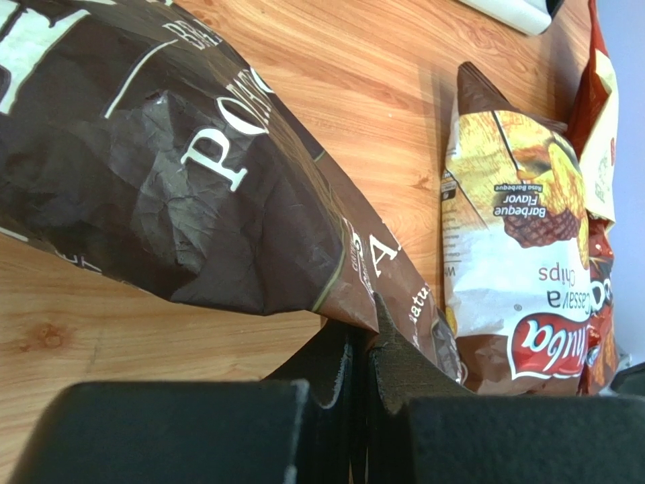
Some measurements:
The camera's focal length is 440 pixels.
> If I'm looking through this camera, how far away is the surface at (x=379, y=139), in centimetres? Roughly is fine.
31
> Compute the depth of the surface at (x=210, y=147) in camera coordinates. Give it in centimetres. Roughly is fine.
9
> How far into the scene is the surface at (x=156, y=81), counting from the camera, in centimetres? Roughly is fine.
9
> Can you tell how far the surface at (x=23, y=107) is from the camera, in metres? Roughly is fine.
0.08
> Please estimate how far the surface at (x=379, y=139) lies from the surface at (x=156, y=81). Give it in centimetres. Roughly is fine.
24
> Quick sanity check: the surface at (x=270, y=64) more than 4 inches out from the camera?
yes
